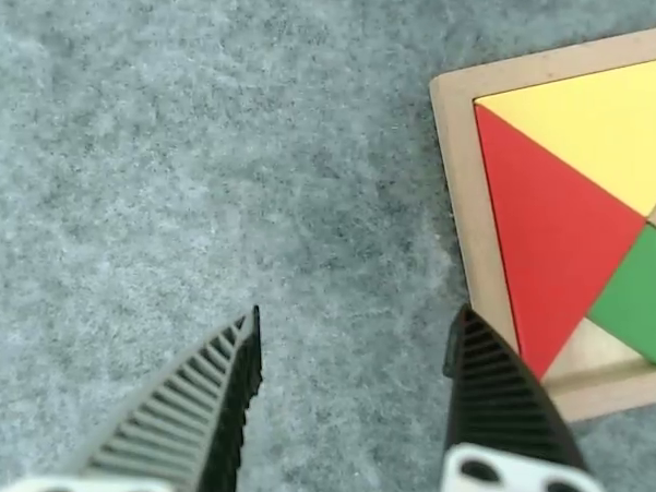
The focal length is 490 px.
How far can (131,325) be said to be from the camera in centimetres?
17.0

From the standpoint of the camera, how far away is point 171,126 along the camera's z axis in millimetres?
166

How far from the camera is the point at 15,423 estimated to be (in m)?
0.170

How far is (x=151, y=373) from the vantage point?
171 mm

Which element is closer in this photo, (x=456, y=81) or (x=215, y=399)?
(x=215, y=399)

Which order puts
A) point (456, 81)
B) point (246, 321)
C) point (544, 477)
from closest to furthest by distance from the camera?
point (544, 477) < point (246, 321) < point (456, 81)

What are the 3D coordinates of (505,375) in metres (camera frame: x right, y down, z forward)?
(0.036, 0.026, 0.100)

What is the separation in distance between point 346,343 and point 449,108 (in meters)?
0.086

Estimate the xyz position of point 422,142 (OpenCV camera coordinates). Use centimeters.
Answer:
(3.2, -3.5, 17.0)

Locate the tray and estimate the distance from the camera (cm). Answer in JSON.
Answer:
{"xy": [451, 154], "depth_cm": 16.3}

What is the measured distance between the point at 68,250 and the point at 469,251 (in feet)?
0.445

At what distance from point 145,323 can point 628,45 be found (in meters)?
0.188

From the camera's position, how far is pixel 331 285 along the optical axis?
17.1 centimetres

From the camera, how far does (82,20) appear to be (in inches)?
6.45

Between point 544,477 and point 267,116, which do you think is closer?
point 544,477

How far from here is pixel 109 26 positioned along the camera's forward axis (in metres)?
0.164

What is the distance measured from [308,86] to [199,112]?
0.038 metres

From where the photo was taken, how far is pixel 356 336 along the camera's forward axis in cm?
17.2
